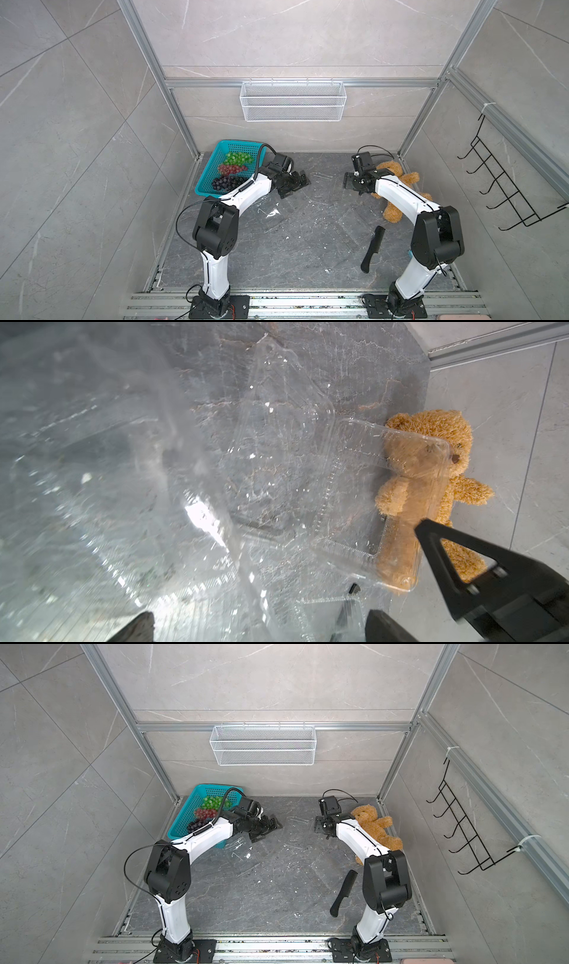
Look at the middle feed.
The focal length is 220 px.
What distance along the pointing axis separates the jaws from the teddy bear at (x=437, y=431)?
30.1 centimeters.
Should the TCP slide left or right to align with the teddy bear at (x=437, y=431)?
Right.
